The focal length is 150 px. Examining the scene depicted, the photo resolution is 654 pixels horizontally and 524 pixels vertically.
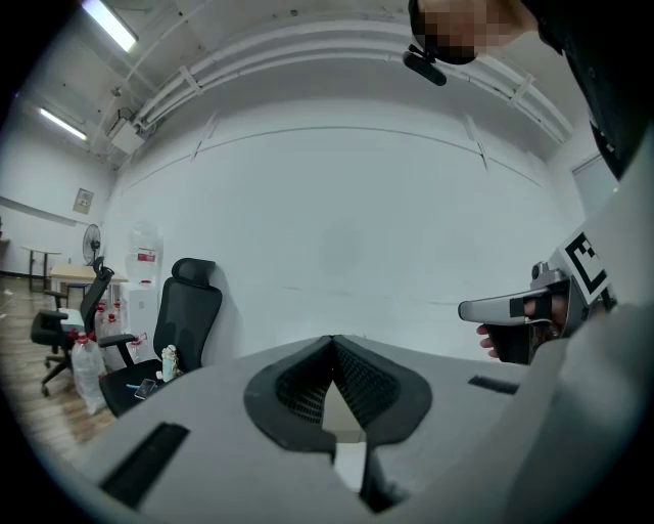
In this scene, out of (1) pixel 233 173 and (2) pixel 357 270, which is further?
(1) pixel 233 173

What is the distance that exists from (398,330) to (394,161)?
0.966 m

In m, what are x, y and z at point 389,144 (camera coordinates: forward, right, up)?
(0.823, 0.400, 0.753)

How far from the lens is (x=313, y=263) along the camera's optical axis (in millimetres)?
786

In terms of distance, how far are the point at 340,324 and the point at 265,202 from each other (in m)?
0.819

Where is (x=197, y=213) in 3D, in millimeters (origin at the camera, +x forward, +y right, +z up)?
(930, -979, 357)

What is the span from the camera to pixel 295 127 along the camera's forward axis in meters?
0.919

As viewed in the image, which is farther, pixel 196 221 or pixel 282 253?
pixel 196 221

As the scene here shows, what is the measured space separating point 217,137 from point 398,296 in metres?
1.948

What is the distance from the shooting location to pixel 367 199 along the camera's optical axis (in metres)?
0.795

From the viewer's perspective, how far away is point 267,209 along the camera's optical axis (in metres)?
0.856

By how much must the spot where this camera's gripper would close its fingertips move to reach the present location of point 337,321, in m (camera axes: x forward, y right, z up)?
(0.627, 0.040, -0.251)

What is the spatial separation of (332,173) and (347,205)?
0.231m

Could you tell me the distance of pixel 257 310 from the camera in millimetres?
790

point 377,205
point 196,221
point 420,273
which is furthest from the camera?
point 196,221

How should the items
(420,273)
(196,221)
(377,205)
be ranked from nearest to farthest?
(420,273) → (377,205) → (196,221)

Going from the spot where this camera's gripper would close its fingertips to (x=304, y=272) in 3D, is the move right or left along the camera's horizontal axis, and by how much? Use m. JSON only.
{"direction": "left", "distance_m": 0.132}

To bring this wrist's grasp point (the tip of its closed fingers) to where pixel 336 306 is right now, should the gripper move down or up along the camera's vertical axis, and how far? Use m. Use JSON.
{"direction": "down", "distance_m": 0.174}

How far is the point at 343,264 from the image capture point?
0.768 metres

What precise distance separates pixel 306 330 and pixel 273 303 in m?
0.223

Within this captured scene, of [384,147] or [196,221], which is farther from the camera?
[196,221]

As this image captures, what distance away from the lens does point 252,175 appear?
0.902 m

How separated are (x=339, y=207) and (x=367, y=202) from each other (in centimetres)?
15.3

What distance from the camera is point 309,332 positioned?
2.445 ft

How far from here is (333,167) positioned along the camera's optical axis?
0.841m

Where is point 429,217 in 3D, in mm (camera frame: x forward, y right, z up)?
(744, 559, 239)

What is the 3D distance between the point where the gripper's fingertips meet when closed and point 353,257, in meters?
0.672
